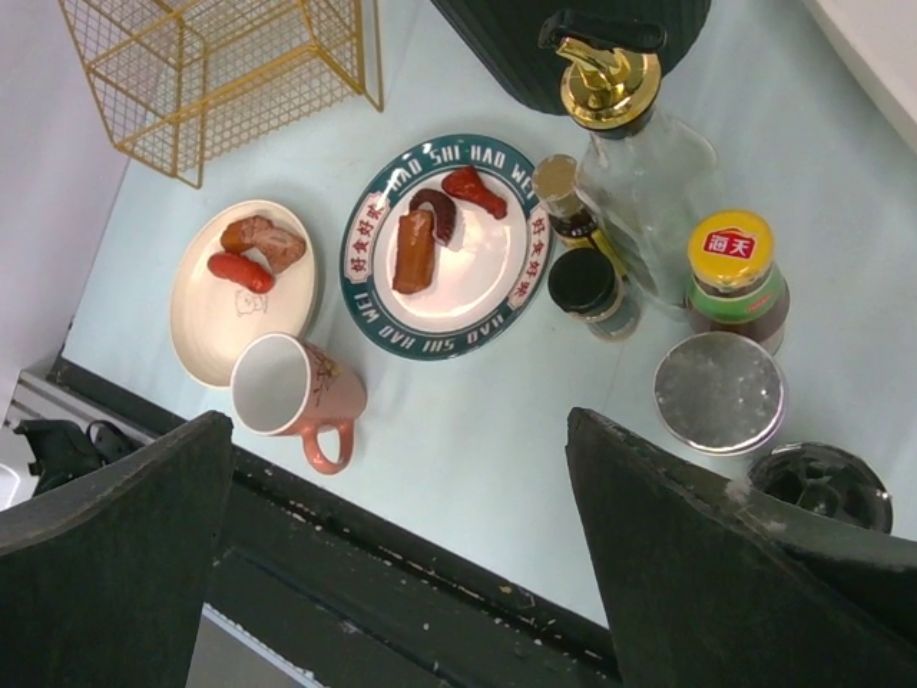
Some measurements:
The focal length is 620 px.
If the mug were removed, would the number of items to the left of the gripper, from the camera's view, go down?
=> yes
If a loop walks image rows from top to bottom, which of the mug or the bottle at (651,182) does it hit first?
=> the bottle
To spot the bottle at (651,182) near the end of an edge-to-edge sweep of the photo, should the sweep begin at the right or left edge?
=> left
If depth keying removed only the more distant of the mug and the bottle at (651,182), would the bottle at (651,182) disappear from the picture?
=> no
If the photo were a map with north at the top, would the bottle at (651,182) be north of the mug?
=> yes
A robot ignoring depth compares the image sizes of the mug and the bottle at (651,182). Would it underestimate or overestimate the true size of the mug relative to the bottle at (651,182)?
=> underestimate
